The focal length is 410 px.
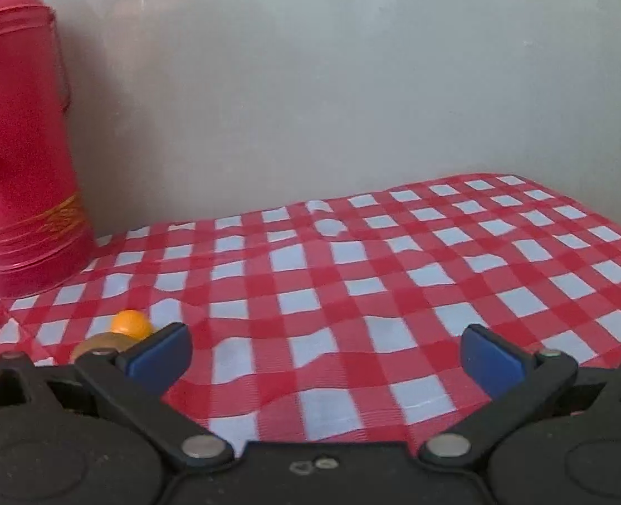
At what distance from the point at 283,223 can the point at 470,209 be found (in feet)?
0.734

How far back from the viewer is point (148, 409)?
0.221 feet

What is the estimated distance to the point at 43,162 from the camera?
0.357 metres

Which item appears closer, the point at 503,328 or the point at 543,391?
the point at 543,391

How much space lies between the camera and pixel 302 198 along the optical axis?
553 millimetres

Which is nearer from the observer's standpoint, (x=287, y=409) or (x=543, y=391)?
(x=543, y=391)

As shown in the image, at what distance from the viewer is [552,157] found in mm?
601

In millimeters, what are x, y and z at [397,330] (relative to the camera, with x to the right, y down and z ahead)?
(63, 57, 295)

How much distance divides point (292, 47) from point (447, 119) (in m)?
0.240

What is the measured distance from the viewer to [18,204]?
342 mm

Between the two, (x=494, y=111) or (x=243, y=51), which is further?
(x=494, y=111)

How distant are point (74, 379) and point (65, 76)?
494mm

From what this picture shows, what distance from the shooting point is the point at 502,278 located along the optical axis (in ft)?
1.097

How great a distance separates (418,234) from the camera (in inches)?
16.86

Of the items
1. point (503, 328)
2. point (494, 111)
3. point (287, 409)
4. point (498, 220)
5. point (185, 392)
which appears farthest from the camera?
point (494, 111)

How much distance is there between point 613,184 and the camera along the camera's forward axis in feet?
2.136

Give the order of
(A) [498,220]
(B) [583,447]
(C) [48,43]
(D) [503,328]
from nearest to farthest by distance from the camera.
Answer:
(B) [583,447] < (D) [503,328] < (C) [48,43] < (A) [498,220]

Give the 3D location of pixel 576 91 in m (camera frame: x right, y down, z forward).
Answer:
(0.450, -0.268, 0.559)

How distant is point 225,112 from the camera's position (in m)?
0.491

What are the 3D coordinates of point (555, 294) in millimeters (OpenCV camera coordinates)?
(203, 38, 302)

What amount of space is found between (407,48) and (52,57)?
1.445 ft

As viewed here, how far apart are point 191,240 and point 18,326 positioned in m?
0.219

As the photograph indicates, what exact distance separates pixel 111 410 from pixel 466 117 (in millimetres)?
591
